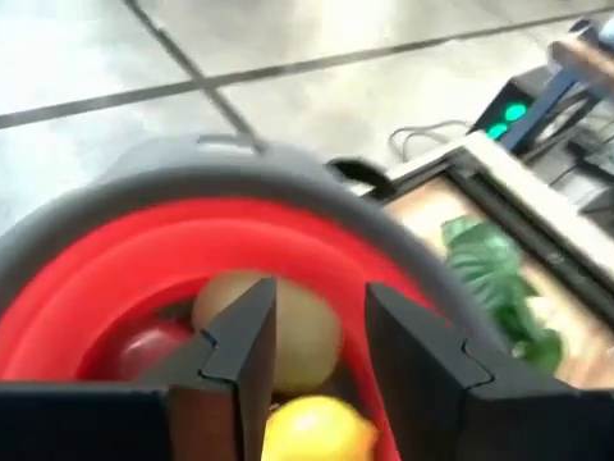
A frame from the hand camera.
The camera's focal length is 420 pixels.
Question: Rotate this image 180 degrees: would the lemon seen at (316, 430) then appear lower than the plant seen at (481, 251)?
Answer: no

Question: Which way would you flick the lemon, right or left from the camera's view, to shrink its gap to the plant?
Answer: right

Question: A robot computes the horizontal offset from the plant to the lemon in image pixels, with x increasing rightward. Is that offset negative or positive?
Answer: negative

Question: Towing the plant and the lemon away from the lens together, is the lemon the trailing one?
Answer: yes

